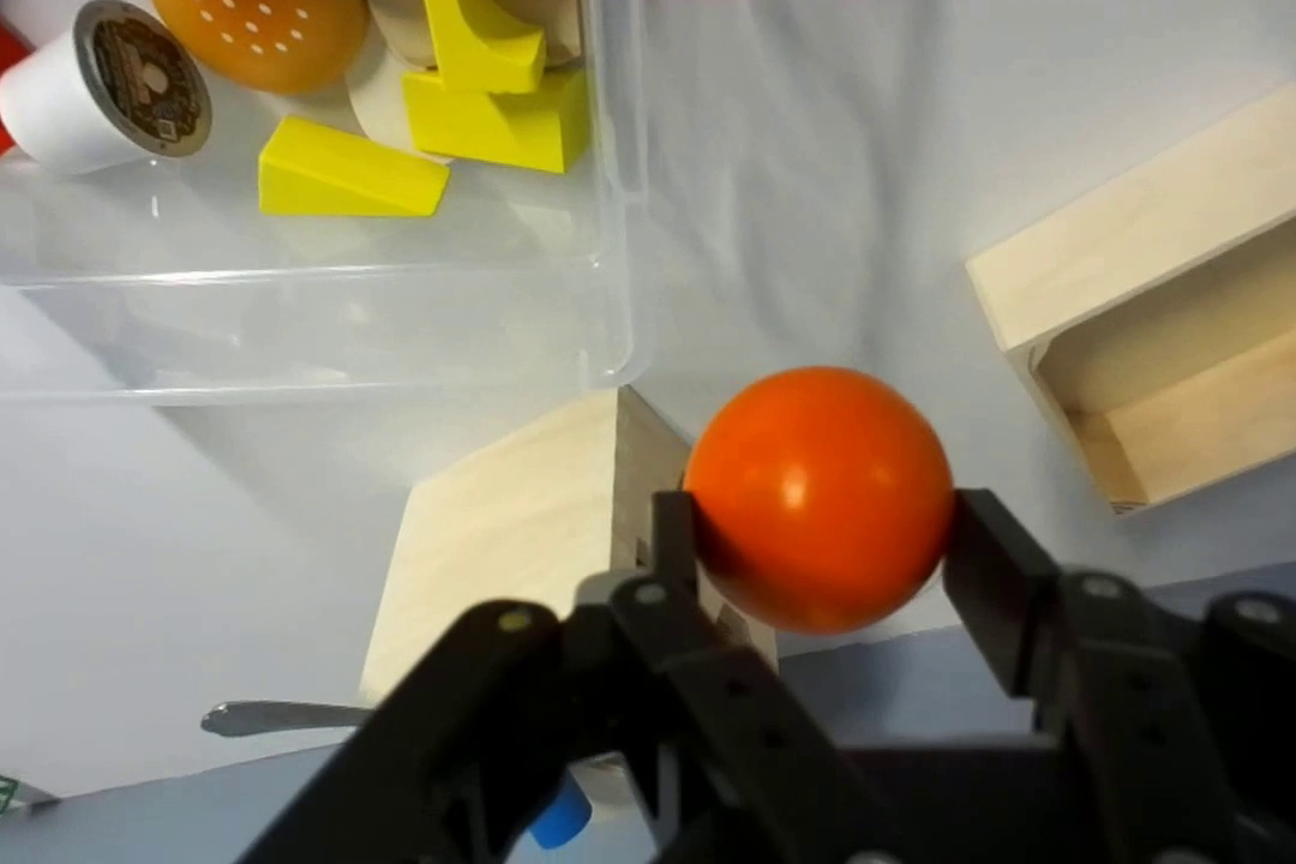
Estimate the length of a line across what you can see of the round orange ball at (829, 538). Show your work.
Actual span ≈ 4.9 cm
Opposite edges: (793, 370), (850, 631)
Span in pixels = √((850 − 793)² + (631 − 370)²) = 267 px
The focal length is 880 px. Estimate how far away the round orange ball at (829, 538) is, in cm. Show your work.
Depth = focal length × actual span ÷ span in pixels = 880 × 4.9 ÷ 267 = 16.1 cm
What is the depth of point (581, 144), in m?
0.323
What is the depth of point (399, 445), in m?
0.451
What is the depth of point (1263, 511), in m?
0.498
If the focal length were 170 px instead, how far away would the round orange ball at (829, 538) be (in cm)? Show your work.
Depth = focal length × actual span ÷ span in pixels = 170 × 4.9 ÷ 267 = 3.1 cm
